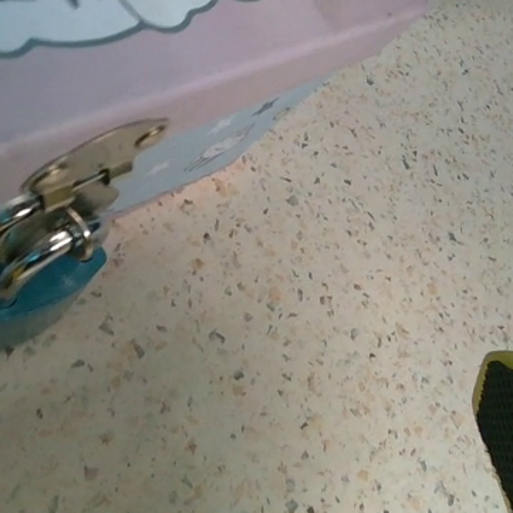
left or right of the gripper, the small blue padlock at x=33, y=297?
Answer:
left
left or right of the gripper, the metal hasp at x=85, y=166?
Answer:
left
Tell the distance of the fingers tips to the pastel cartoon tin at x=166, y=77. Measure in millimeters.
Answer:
roughly 52 millimeters
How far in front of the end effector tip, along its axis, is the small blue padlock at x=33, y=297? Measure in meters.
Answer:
roughly 0.01 meters
